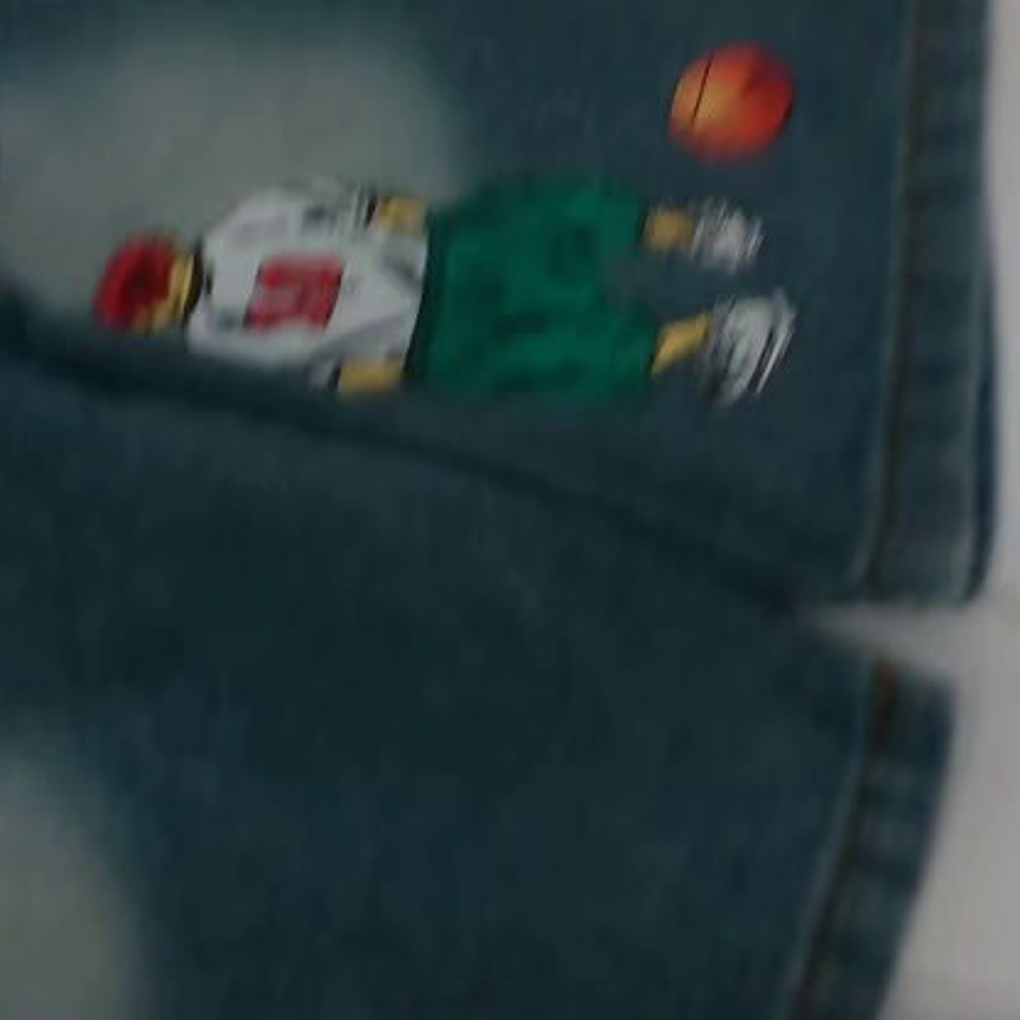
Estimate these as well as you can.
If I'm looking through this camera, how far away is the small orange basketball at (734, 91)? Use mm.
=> roughly 337 mm
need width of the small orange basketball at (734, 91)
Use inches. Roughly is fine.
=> roughly 1 in
